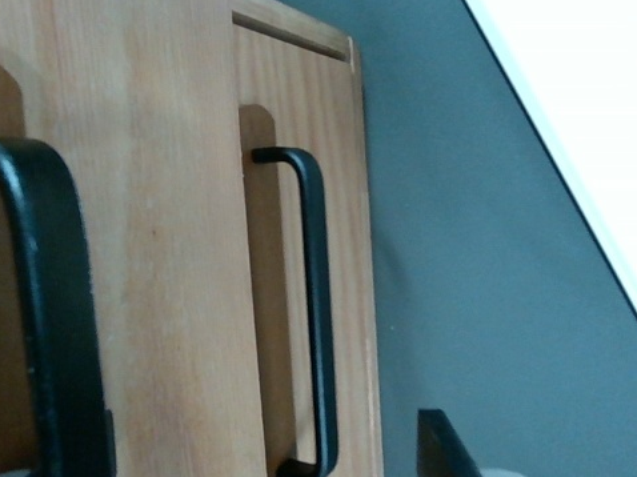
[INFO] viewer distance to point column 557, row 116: 30 cm.
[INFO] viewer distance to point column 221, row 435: 21 cm.
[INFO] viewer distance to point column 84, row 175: 16 cm.
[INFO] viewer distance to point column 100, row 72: 17 cm.
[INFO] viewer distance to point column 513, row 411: 33 cm.
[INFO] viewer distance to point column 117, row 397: 17 cm.
